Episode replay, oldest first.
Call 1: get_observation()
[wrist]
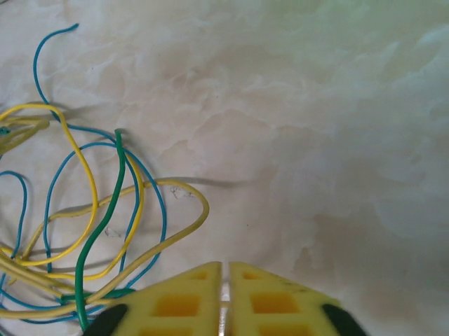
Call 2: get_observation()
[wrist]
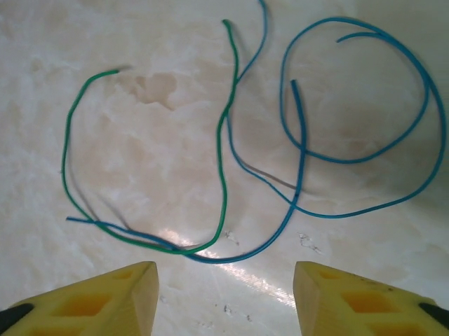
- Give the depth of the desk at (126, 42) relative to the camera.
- About 228 millimeters from the camera.
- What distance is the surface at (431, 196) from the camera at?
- Somewhere near 151 millimeters.
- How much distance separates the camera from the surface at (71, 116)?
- It's 253 millimeters away.
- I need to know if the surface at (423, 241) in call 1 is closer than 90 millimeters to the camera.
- no
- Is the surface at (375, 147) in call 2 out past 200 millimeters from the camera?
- no
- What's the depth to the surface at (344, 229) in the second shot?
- About 168 millimeters.
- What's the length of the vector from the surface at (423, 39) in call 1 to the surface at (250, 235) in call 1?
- Around 129 millimeters, point to point.
